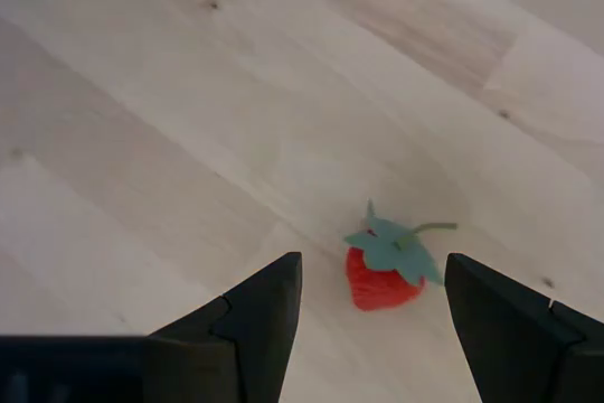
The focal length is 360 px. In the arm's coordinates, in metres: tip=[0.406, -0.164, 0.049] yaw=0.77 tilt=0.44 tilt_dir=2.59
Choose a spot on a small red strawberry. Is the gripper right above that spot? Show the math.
Small red strawberry: at (390, 263)
Going straight down, the gripper lands at: (379, 259)
Error right in the image ≈ 0.004 m
Error up in the image ≈ -0.001 m
Image right, in the arm's axes = (cos(yaw), sin(yaw)) = (cos(0.77), sin(0.77)) = (0.718, 0.696)
Image up, in the arm's axes = (-sin(yaw), cos(yaw)) = (-0.696, 0.718)
Move = error right · image right + error up · image up = 0.004 · (0.718, 0.696) + (-0.001) · (-0.696, 0.718) = (0.004, 0.002) m
New position = tip + move = (0.406, -0.164) + (0.004, 0.002) = (0.410, -0.162) m
Length of the move = √(0.004² + 0.002²) = 0.004 m
Lined up (within 0.02 m)? 0.004 < 0.02, so yes
